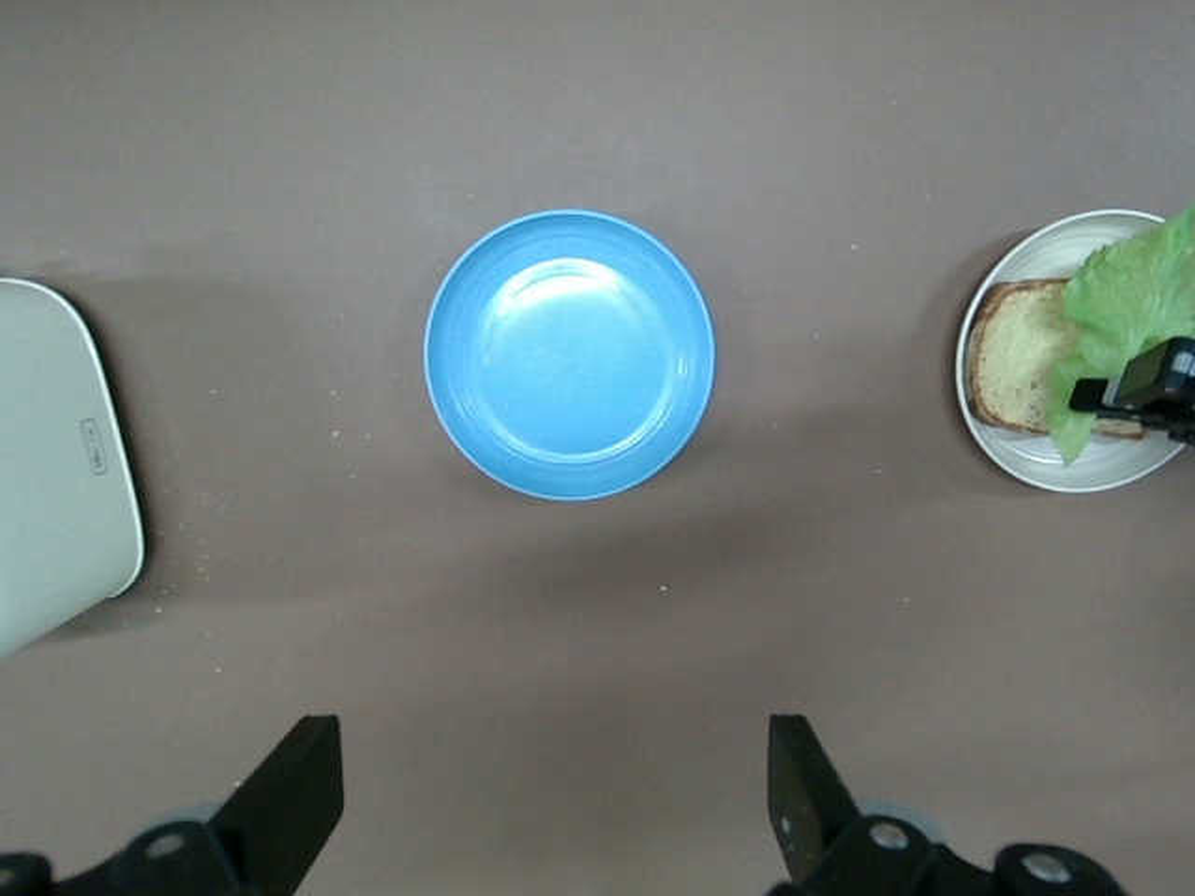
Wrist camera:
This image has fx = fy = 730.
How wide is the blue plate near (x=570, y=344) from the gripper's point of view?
19.9 cm
